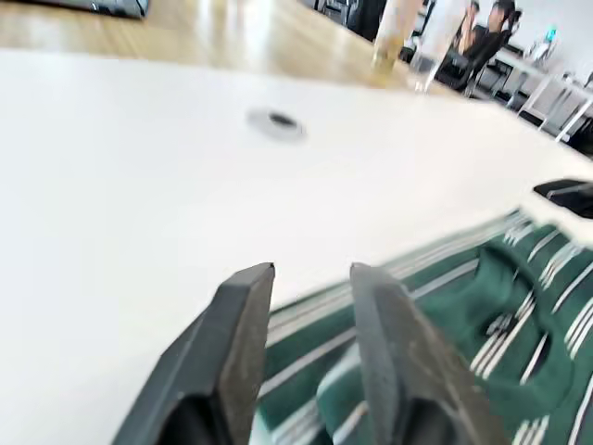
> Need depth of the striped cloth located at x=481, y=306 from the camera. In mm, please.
About 189 millimetres
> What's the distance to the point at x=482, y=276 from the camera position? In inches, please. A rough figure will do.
About 8 inches
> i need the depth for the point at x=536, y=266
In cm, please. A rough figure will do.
About 24 centimetres
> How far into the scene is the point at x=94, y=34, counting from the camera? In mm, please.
About 307 millimetres
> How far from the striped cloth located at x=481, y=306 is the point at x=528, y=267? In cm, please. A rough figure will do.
About 9 centimetres
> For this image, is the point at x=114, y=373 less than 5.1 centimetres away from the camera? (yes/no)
No
